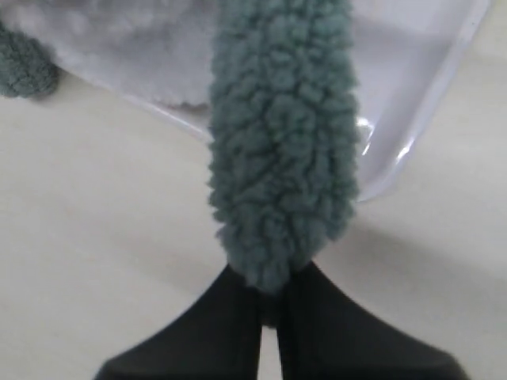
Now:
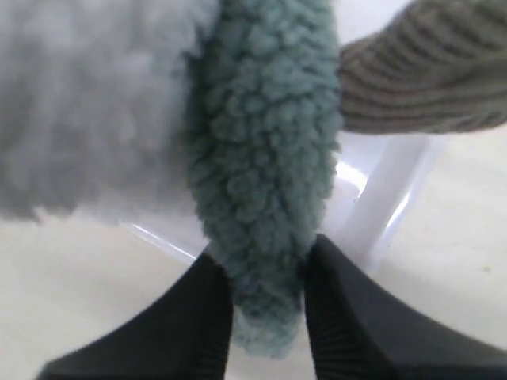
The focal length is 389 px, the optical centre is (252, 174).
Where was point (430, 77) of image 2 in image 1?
out of view
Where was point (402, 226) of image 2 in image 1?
[432, 122]
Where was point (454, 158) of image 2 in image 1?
[485, 54]
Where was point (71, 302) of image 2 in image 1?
[142, 199]
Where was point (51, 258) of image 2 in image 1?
[125, 162]
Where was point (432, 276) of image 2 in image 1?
[461, 167]
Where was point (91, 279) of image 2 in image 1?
[158, 179]
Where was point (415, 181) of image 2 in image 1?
[446, 78]
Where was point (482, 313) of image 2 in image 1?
out of view
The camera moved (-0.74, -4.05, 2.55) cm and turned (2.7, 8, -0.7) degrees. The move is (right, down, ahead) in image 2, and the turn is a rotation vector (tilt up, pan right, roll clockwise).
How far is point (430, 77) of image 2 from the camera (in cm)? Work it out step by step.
Match in image 1: out of view, so can't triangulate
Depth ≈ 7.4 cm
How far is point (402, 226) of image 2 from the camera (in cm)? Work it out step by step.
Match in image 1: (432, 122)
Lens distortion: small
Corrected for the turn = (432, 122) rotated by (-2.7, -8, 0.7) degrees = (369, 145)
Shift in y = 145 - 226 = -81 px
Pixels from centre = 145 - 174 = -29 px
Depth = (focal length × move down - pixels from centre × move ahead) / shift = (389 × (-4.05) - (-29) × 2.55) / (-81) = (-1575.45 - (-73.95)) / (-81) = -1501.5 / (-81) = 18.5 cm
